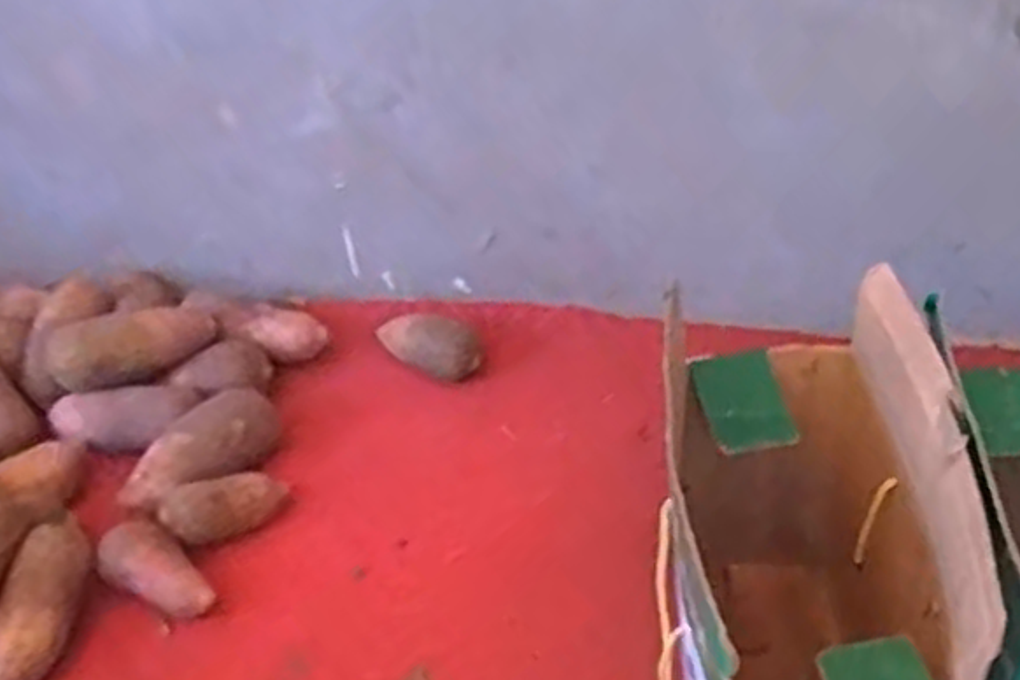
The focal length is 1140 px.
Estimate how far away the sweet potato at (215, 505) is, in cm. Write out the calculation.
Edges: (158, 522), (290, 496)
Actual size ≈ 13.1 cm
Size in pixels = √((290 - 158)² + (522 - 496)²) = 135 px
Distance = focal length × actual size / size in pixels = 1140 × 13.1 / 135 = 110.6 cm
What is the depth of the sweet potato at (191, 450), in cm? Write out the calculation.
Edges: (121, 492), (282, 428)
Actual size ≈ 17.5 cm
Size in pixels = √((282 - 121)² + (492 - 428)²) = 173 px
Distance = focal length × actual size / size in pixels = 1140 × 17.5 / 173 = 115.3 cm
